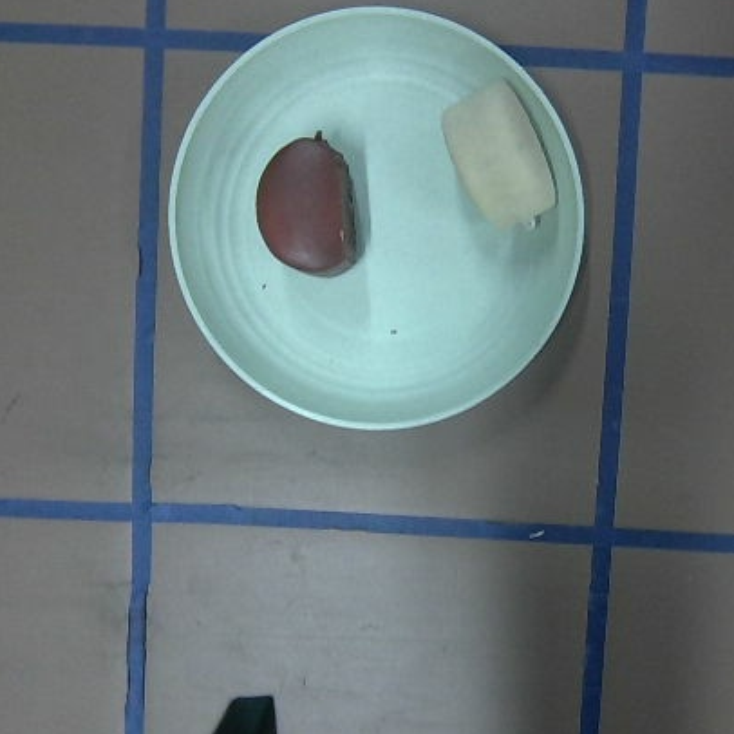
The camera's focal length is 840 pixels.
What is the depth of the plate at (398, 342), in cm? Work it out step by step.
Actual size: about 20.0 cm
Edge pixels: (170, 218), (583, 218)
Size in the image = 583 - 170 = 413 px
Depth = focal length * actual size / size in the image = 840 * 20.0 / 413 = 40.7 cm
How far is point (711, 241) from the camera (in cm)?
42.6
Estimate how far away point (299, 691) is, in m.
0.446
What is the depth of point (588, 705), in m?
0.444
